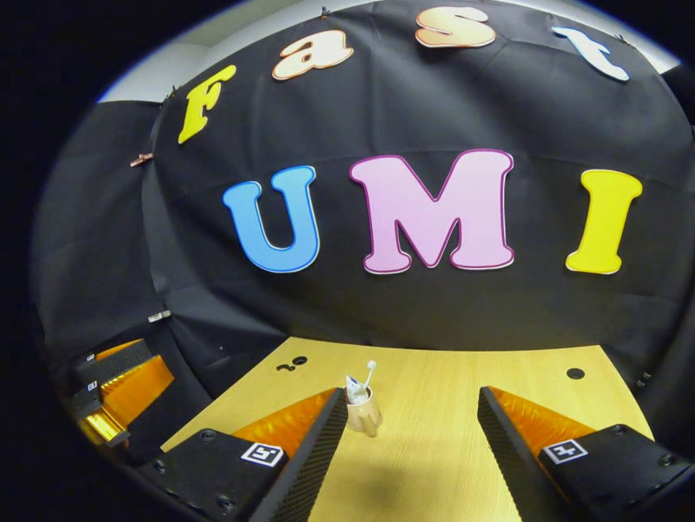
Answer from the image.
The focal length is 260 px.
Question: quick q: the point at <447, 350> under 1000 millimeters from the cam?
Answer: yes

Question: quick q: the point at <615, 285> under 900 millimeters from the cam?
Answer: yes

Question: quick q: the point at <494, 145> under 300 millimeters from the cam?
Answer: no

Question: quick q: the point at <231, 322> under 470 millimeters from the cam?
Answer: no

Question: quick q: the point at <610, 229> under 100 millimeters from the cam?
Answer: no

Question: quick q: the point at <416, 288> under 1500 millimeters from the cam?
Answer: yes

